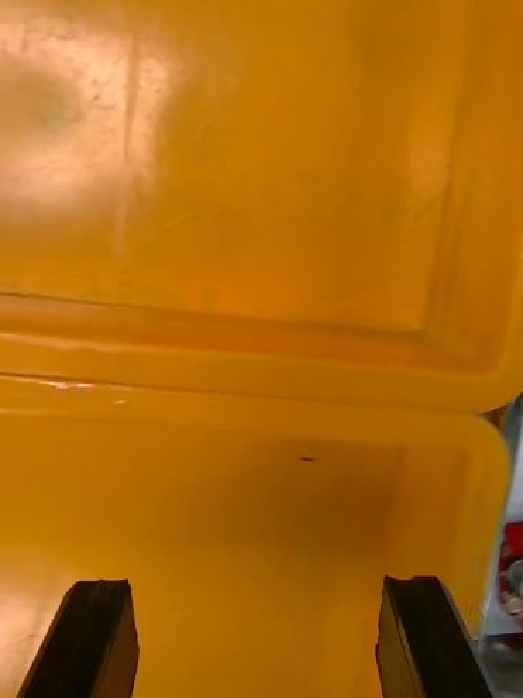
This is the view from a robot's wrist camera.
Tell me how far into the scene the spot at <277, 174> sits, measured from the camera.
10.0in
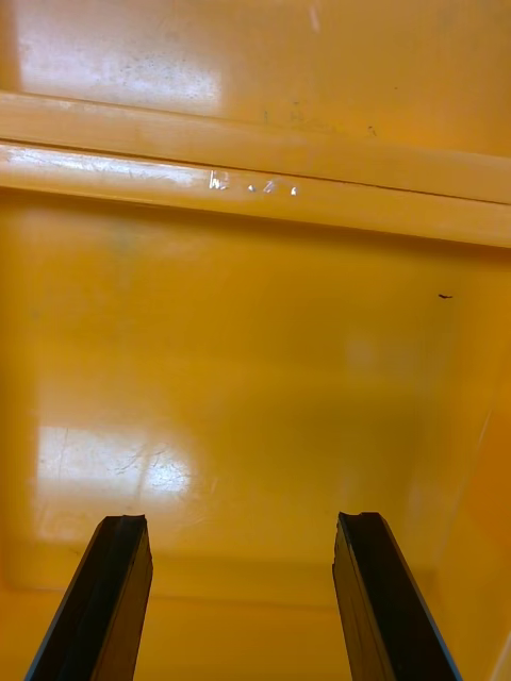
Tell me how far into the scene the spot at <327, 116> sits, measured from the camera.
7.9in
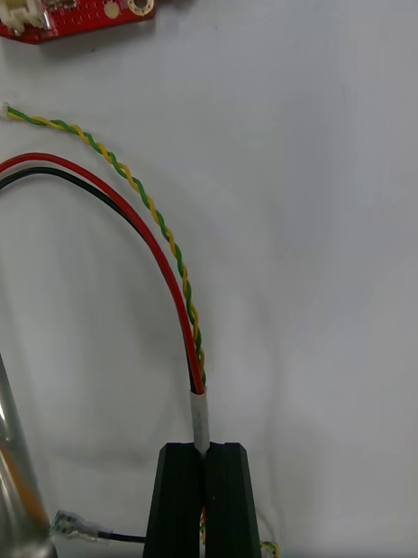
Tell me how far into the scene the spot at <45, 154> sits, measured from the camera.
4.0in
